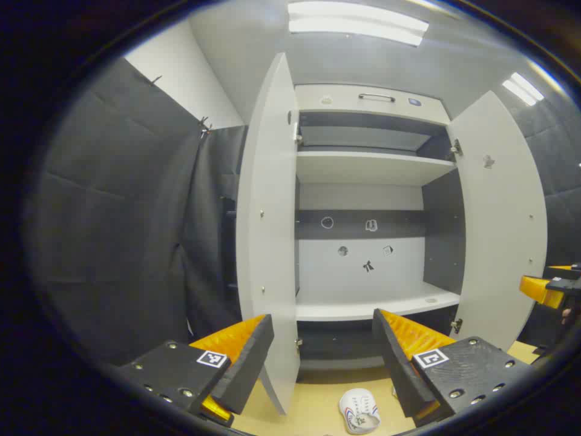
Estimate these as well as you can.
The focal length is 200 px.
Compute the depth of the shoe cabinet at pixel 368,182 in camera coordinates. 63.0 centimeters
Compute the depth of the point at 463,253 in camera coordinates. 36.9 centimeters
Compute the depth of the point at 260,358 in camera coordinates. 10.1 centimeters
